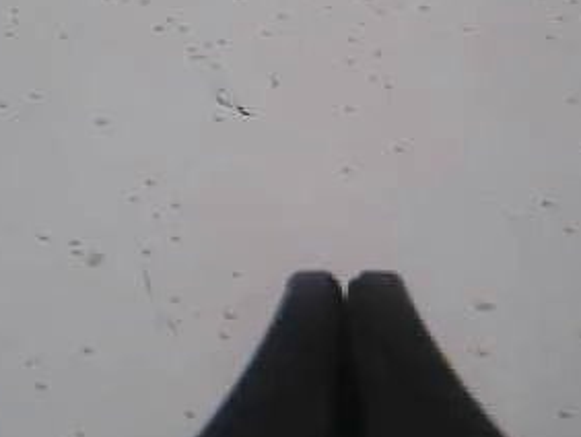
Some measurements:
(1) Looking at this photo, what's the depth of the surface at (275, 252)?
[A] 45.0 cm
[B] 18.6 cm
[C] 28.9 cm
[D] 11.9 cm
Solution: C
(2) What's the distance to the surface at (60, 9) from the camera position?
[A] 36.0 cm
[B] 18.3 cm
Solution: A
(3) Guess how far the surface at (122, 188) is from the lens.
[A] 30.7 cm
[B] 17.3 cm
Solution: A
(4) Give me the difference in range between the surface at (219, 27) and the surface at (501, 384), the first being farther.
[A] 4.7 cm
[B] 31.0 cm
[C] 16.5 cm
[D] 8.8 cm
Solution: D
